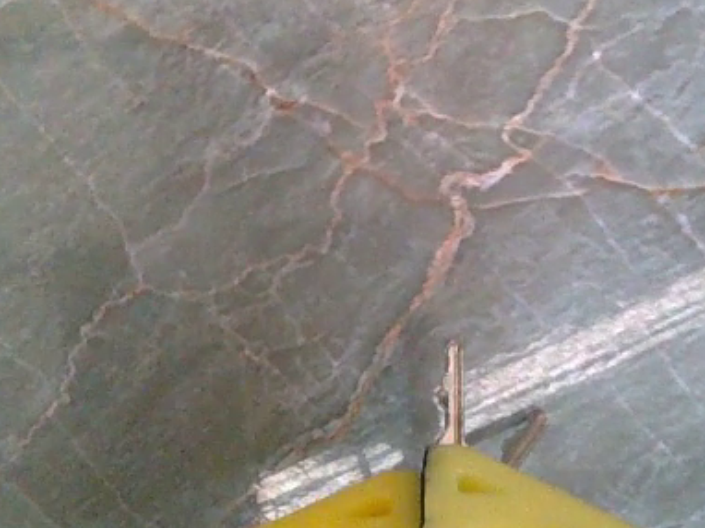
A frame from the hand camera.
depth of the key near x=454, y=394
Answer: about 4.5 inches
depth of the surface at x=499, y=360
Answer: about 4.5 inches
depth of the surface at x=370, y=98
Answer: about 4.0 inches
depth of the surface at x=467, y=279
Answer: about 4.3 inches
depth of the surface at x=98, y=12
Answer: about 3.7 inches
depth of the surface at x=52, y=322
Answer: about 4.0 inches
Give me the depth of the surface at x=203, y=102.
Answer: about 3.9 inches
